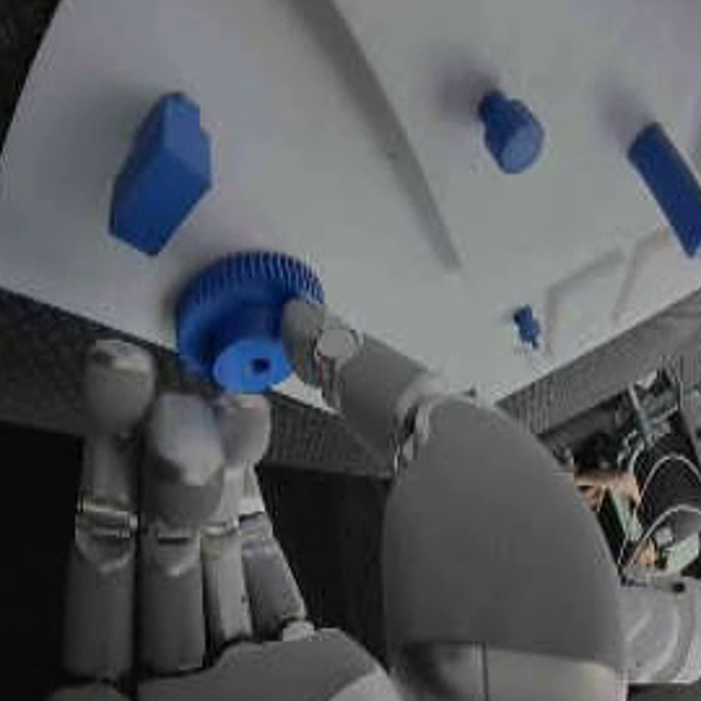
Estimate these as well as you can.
How much distance separates the camera from the blue gear near [245, 318]?
[A] 1.2 inches
[B] 2.3 inches
[C] 0.6 inches
[D] 4.5 inches
Answer: D
The point at [577, 268] is it farther from camera than the small blue peg near [512, 131]?
[A] Yes
[B] No
Answer: A
How far away from the viewer does the point at [237, 201] sit?
[A] 6.7 inches
[B] 3.9 inches
Answer: B
i need the depth for the point at [395, 268]
[A] 3.1 inches
[B] 5.7 inches
[C] 10.6 inches
Answer: B
